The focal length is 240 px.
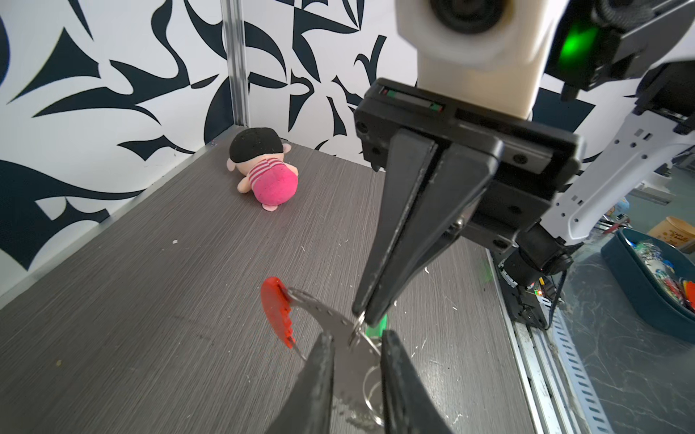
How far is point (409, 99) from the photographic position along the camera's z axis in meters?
0.117

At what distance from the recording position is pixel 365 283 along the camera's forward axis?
0.330ft

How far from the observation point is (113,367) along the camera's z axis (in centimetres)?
28.5

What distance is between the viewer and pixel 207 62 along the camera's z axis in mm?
578

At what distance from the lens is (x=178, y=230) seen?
42.9 centimetres

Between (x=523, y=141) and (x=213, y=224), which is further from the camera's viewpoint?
(x=213, y=224)

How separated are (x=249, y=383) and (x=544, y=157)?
0.369m

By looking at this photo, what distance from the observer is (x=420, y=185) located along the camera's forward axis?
107 mm

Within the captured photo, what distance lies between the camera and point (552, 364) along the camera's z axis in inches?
16.29

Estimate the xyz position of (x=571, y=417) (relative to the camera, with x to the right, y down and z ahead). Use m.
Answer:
(0.321, 0.295, 0.362)

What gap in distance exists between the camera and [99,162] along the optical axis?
1.330ft

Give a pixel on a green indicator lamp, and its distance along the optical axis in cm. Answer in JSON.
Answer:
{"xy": [579, 41], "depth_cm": 14.7}

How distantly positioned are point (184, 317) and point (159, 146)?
35.8cm

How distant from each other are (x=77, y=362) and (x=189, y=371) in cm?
12.1

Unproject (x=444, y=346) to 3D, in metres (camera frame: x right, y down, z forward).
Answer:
(0.143, 0.211, 0.394)

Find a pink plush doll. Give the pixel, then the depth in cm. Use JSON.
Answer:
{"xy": [270, 176], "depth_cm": 48.7}

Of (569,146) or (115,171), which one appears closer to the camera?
(569,146)

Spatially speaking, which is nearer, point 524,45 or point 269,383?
point 524,45

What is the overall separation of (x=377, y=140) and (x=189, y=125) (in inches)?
24.48

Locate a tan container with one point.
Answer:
(677, 232)
